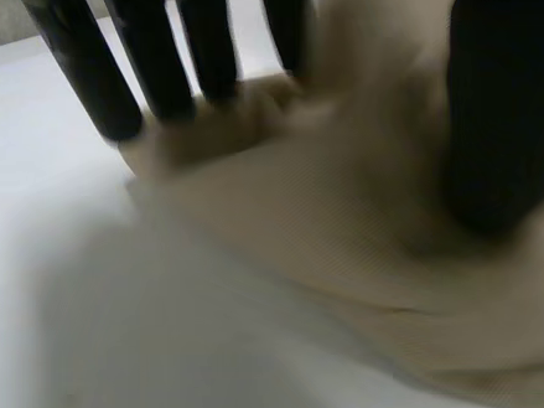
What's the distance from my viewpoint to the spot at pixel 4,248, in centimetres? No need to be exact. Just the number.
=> 34
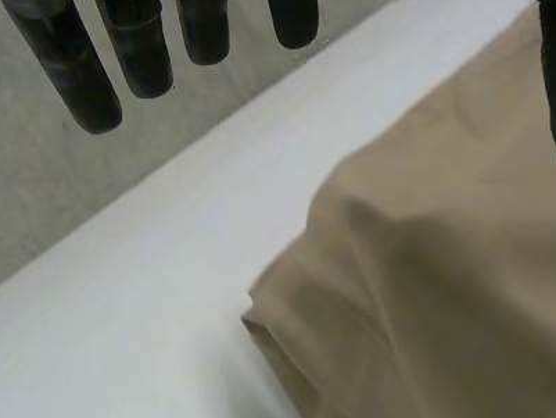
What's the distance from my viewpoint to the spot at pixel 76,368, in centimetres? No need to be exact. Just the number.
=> 37
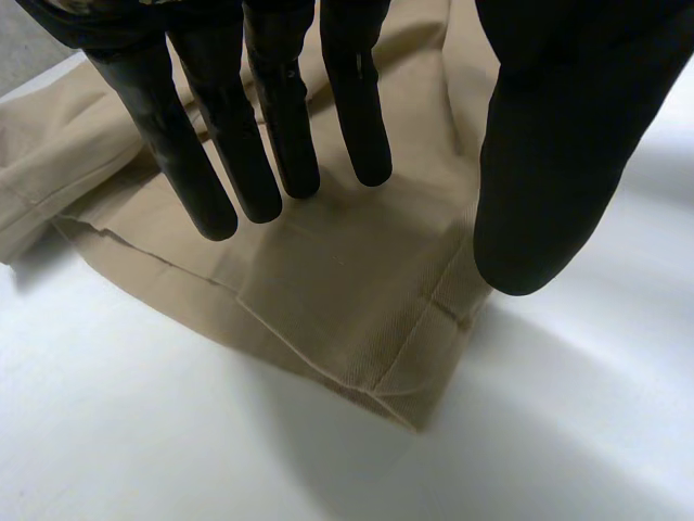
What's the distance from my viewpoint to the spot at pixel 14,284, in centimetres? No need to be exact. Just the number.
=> 24
